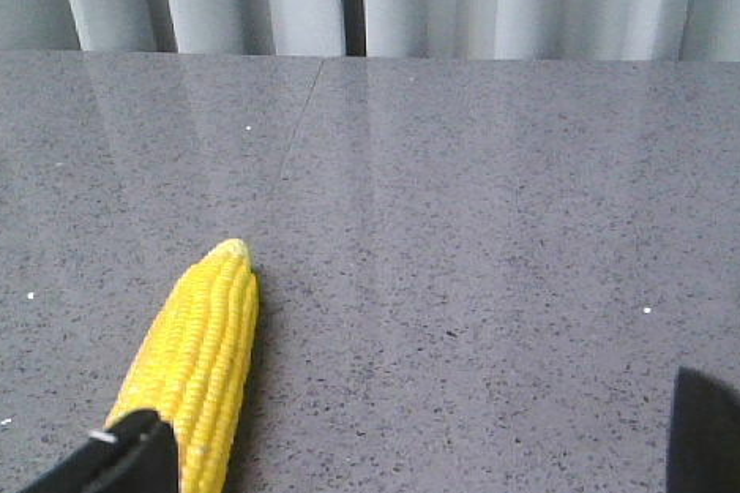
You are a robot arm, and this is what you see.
**Operator question: is the corn located at x=188, y=370 to the gripper's left in this view? Reply YES or NO.**
YES

**If the gripper moves 430 millimetres in the direction it points, is it still short of the corn located at x=188, y=370, or not? Reply YES or NO.**
NO

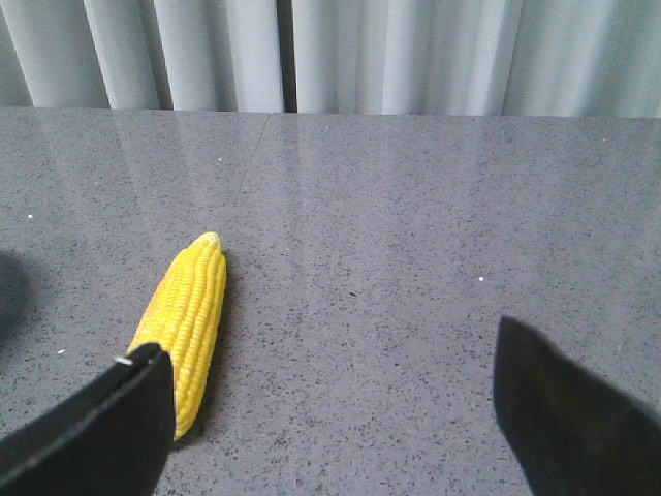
**Operator question: is the corn located at x=180, y=320 to the gripper's left in this view? Reply YES or NO.**
YES

**If the gripper moves 92 millimetres in the direction it points, is it still short of the corn located at x=180, y=320, or not? Reply YES or NO.**
YES

